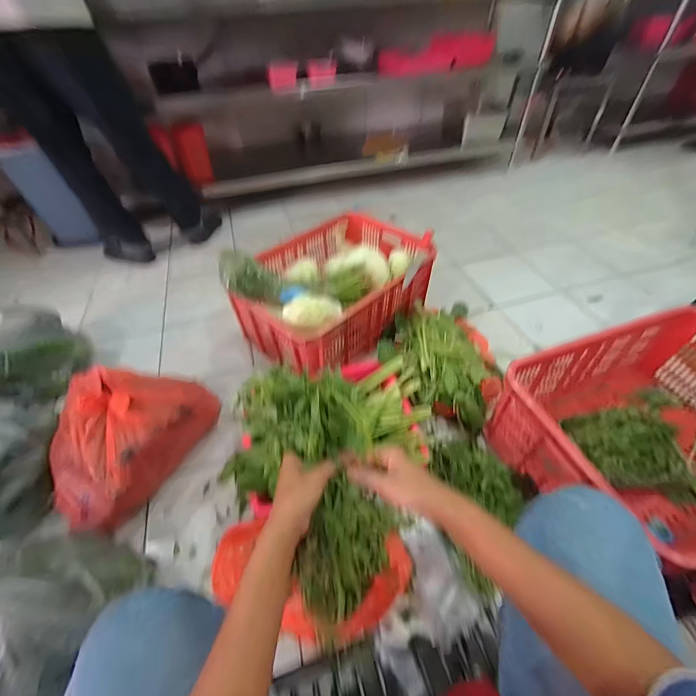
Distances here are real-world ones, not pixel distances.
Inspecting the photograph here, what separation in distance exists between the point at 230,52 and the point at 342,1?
62.4 cm

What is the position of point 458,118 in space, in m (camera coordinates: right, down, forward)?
(0.746, -1.547, 2.280)

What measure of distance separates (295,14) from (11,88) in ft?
4.338

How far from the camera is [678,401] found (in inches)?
38.61

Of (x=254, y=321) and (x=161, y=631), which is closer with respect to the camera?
(x=161, y=631)

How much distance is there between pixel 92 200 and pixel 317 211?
3.558 ft

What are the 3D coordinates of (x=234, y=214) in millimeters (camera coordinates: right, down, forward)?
(-635, -743, 1888)

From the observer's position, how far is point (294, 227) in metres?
1.939

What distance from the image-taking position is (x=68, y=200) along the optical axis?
1730 millimetres

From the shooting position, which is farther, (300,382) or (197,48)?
(197,48)

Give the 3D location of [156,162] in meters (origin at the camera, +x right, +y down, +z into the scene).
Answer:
(-0.790, -0.766, 1.396)

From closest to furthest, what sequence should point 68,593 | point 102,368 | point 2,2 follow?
point 68,593, point 102,368, point 2,2

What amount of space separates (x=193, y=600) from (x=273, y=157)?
2.260 metres

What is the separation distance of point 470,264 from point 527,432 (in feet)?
3.125

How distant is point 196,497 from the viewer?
2.746ft

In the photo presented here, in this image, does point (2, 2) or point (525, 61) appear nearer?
point (2, 2)

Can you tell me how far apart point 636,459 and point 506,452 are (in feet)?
0.938

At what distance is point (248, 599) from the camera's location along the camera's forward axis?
30.7 cm

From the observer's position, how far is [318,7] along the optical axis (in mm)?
1699

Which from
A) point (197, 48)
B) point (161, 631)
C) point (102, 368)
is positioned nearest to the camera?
point (161, 631)

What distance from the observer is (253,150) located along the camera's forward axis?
2018mm

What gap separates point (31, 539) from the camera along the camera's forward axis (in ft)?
2.518

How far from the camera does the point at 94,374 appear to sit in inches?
30.48
